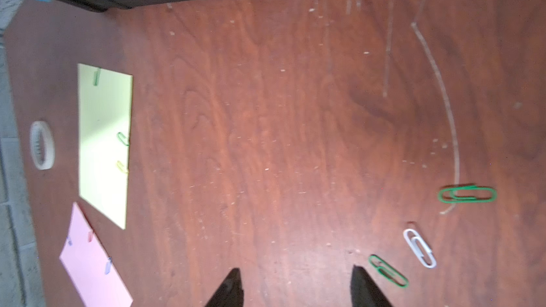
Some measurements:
**To get closer to the silver paperclip @ (411, 240), which way should the gripper slide sideways in the camera's view, right or left?**
right

**Suppose a robot drags the green paperclip @ (385, 269) a little to the right. Relative to the image, is that away from the centre or toward the centre?**
away from the centre

